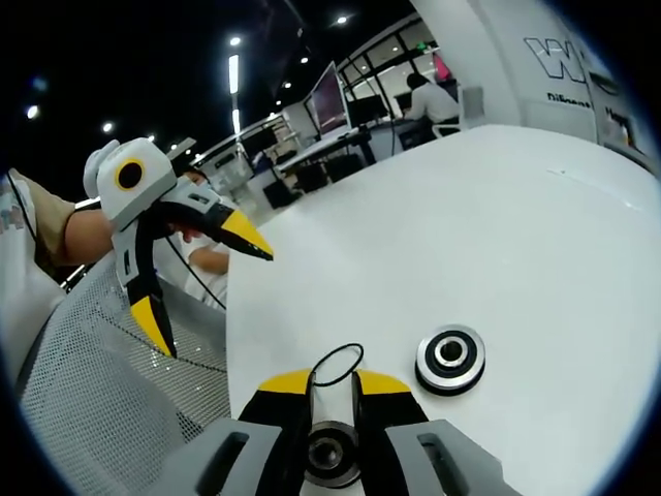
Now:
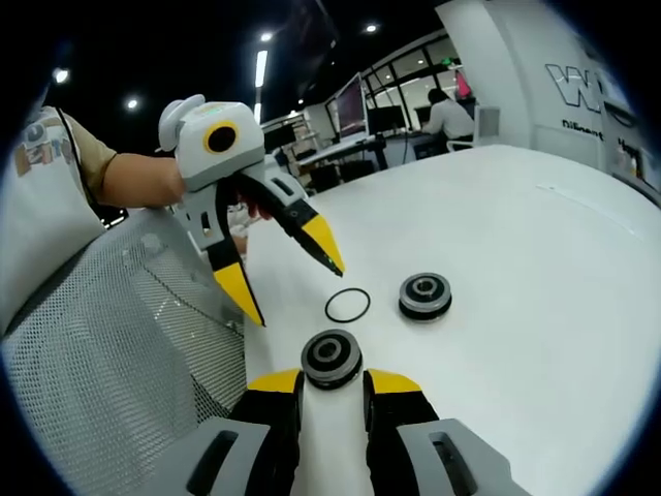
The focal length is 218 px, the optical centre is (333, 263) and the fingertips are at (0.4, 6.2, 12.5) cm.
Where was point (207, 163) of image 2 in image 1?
[125, 201]
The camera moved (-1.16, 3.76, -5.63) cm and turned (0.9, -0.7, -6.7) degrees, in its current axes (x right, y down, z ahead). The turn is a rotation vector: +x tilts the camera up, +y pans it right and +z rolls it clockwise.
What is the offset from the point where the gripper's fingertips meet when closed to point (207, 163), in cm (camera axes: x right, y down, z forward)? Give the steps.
In image 1: (125, 201)
Lens distortion: too large to triangulate
Estimated depth ~ 13.4 cm
Right of the camera ~ -9.6 cm
Down from the camera ~ -7.6 cm
Offset = (right, down, depth) - fingertips = (-9.6, -7.6, 13.4) - (0.4, 6.2, 12.5) = (-10.0, -13.8, 0.9) cm
Between the fingers? no
